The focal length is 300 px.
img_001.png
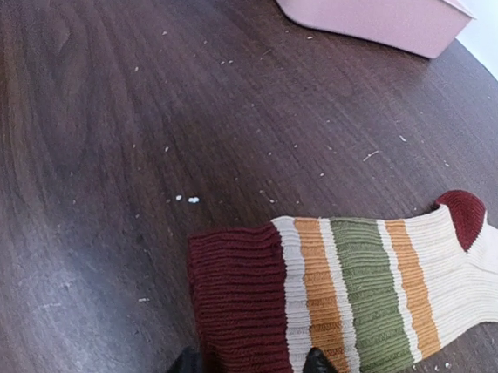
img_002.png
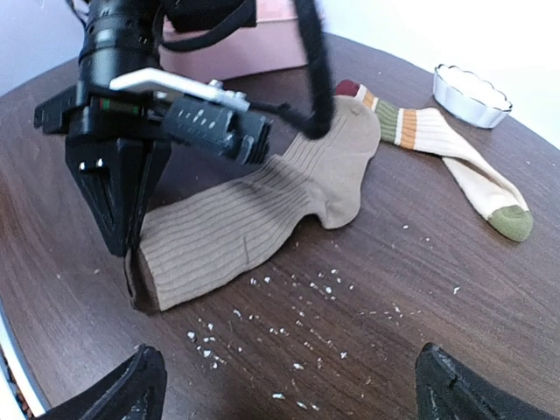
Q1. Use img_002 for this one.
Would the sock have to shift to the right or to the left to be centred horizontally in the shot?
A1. left

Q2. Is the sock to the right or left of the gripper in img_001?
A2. right

